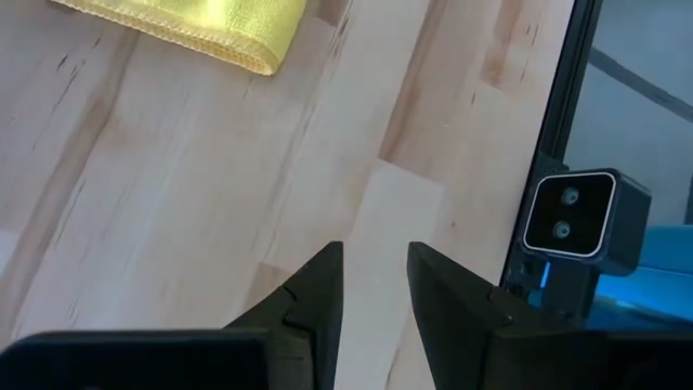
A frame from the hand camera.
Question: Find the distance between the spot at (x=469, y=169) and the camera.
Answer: 206 millimetres

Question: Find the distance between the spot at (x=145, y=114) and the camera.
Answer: 159 millimetres

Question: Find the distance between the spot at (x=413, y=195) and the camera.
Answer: 194 millimetres

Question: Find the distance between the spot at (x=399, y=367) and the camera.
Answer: 187 millimetres

